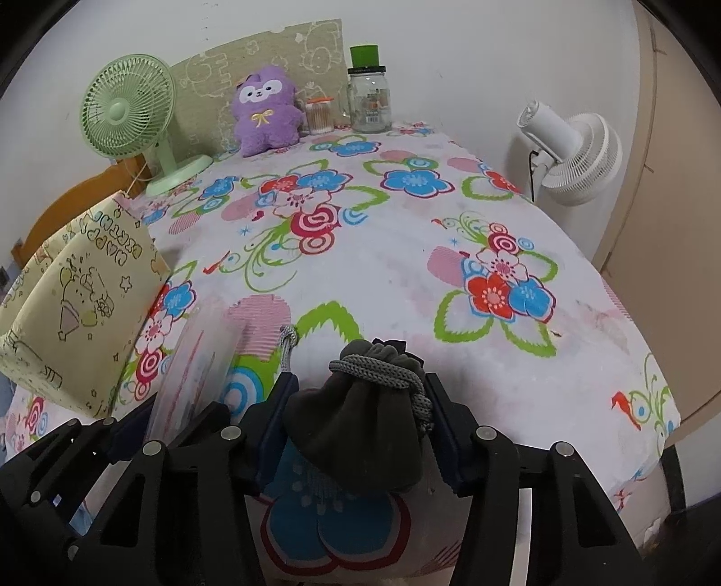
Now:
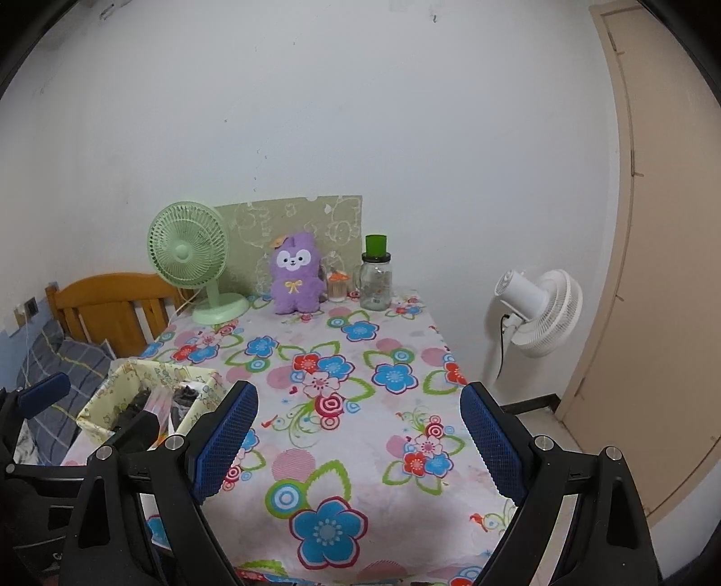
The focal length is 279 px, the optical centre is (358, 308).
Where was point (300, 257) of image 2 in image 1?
[268, 87]
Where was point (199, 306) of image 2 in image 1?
[154, 180]
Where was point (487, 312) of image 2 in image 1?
[507, 153]
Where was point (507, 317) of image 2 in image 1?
[536, 154]
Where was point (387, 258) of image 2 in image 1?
[381, 69]
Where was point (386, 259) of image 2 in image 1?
[380, 70]
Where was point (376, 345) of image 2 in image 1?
[379, 156]
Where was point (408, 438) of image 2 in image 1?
[464, 254]
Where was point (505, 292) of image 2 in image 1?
[532, 123]
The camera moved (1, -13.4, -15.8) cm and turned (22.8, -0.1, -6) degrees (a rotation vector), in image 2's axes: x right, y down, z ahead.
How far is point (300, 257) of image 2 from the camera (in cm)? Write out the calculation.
In image 1: (268, 87)
Lens distortion: too large to triangulate
Depth ≈ 70.3 cm
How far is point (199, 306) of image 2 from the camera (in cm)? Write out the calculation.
In image 1: (154, 180)
Lens distortion: too large to triangulate
Depth ≈ 70.6 cm
